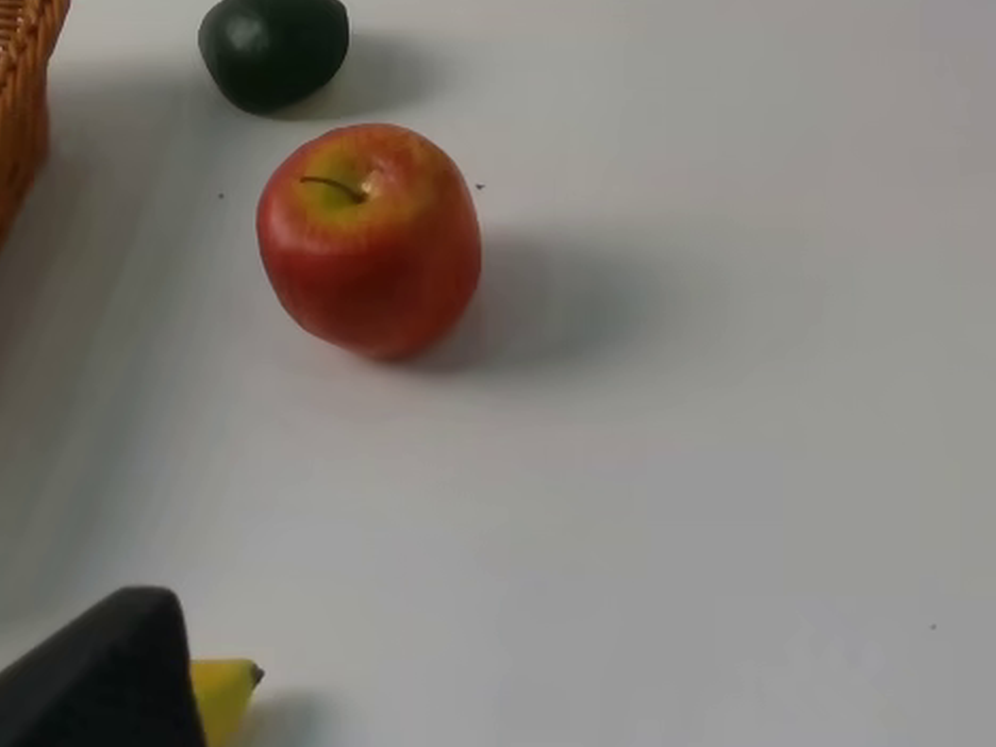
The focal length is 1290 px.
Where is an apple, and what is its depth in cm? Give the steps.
Location: (364, 224)
Edges: (341, 128), (399, 359)
Size in pixels = √((399 - 341)² + (359 - 128)²) = 238 px
True size ≈ 8.6 cm
Depth = focal length × true size / size in pixels = 1290 × 8.6 / 238 = 46.6 cm
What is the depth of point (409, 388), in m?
0.471
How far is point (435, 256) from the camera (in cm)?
45.4
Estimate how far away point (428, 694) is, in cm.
39.5
